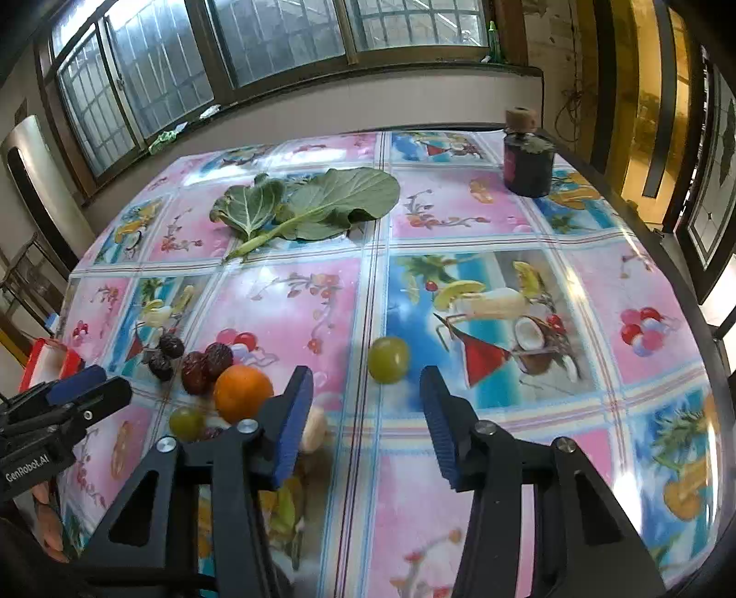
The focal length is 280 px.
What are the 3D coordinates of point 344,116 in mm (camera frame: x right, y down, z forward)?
(-80, -751, 956)

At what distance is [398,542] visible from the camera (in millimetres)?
95

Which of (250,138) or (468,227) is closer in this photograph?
(468,227)

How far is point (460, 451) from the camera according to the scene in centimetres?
6.9

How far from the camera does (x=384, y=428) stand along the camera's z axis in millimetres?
135

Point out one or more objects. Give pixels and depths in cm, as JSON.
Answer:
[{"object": "cork lid", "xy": [520, 119], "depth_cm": 19.9}, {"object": "mushroom", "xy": [315, 430], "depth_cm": 12.5}, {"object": "green grape", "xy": [389, 359], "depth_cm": 14.1}]

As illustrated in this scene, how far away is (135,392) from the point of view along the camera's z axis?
174mm

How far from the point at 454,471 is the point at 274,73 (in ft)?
4.632

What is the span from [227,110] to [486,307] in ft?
4.293

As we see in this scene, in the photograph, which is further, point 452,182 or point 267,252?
point 452,182

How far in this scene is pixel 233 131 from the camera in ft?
3.230

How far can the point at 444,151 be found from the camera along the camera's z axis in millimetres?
320

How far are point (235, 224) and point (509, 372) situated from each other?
0.902 ft

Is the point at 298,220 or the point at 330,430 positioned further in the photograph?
the point at 298,220

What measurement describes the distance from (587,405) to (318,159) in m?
0.365

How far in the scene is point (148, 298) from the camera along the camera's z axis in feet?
0.814

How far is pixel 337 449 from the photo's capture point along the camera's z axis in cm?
13.2

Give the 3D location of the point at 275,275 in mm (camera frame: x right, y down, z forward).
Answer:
(-75, -23, 228)
